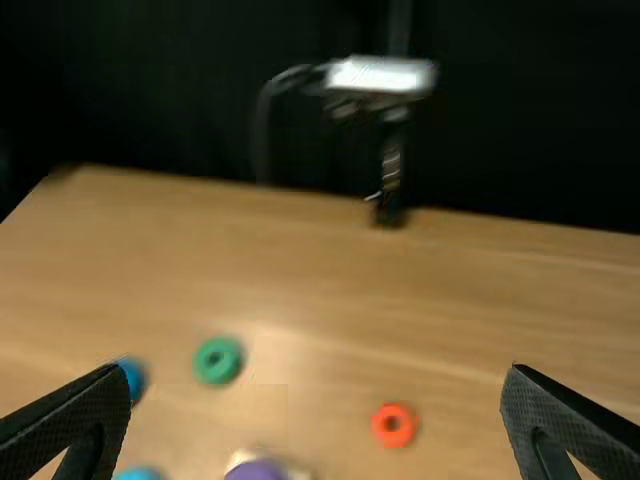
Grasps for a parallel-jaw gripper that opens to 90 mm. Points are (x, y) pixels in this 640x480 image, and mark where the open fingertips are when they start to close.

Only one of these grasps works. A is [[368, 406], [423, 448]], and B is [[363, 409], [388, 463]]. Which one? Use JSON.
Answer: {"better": "A", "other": "slips"}

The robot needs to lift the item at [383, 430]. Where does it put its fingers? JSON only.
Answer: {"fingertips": [[365, 420], [426, 433]]}

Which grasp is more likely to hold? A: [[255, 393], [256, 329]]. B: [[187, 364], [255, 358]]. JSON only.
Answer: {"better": "B", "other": "misses"}

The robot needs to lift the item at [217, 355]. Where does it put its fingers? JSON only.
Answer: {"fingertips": [[198, 386], [242, 339]]}

